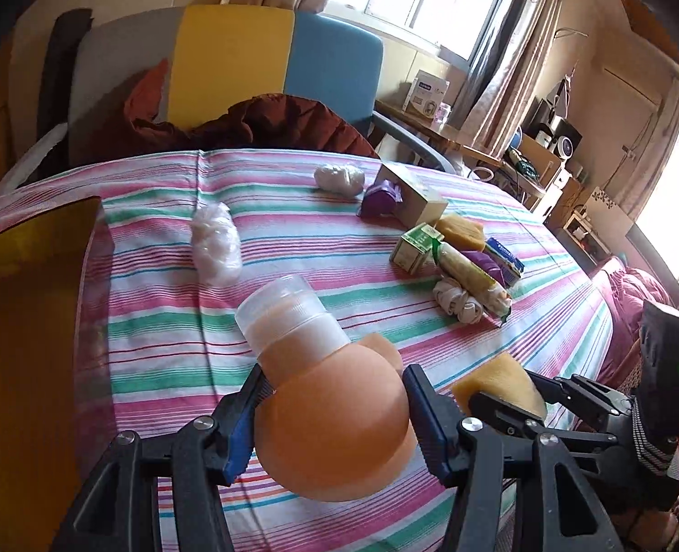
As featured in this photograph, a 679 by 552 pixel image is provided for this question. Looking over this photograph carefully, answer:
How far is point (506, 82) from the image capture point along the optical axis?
3.740ft

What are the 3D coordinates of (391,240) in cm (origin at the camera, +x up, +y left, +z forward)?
(4.3, -6.1, 32.6)

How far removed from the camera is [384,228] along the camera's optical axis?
34.0 cm

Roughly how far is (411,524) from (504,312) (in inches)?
7.80

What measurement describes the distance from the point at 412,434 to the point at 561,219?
302.2 centimetres

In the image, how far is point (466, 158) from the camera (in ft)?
3.71

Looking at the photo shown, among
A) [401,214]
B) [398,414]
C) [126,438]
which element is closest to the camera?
[126,438]

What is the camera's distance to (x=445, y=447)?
0.218ft

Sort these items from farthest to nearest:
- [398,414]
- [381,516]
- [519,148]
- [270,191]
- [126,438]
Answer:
[519,148] → [270,191] → [381,516] → [398,414] → [126,438]

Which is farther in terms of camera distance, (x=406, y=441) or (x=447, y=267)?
(x=447, y=267)

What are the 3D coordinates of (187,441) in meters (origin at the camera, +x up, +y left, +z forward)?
(-0.048, 0.045, 0.062)

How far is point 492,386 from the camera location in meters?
0.15

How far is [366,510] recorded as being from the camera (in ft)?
0.38

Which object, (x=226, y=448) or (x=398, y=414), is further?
(x=398, y=414)

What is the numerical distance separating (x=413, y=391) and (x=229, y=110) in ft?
2.15

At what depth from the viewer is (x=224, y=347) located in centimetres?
17.2

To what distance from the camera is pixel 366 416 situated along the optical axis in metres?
0.09

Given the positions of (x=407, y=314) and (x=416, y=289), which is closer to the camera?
(x=407, y=314)

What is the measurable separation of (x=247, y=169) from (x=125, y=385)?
1.008 feet

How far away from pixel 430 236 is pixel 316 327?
23.5 centimetres

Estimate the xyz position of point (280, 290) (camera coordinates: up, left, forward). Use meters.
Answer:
(-0.006, 0.023, 0.110)

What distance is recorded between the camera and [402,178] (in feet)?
1.16

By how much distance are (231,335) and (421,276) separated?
20.2 centimetres
